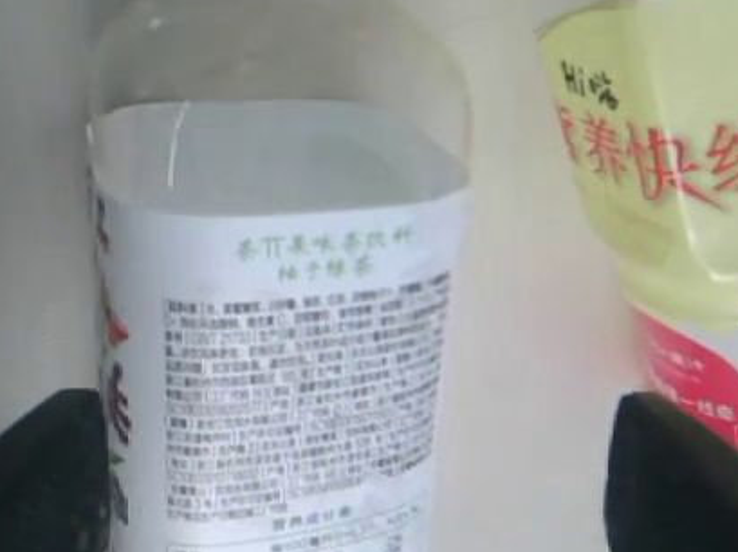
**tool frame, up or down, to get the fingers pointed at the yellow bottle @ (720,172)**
up

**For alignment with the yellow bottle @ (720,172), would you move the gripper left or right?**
right

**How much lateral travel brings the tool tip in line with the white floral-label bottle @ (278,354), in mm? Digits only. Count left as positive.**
+11

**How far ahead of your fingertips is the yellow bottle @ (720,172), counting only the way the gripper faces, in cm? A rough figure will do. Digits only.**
5

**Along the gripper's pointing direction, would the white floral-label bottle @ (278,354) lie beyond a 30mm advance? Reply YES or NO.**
NO

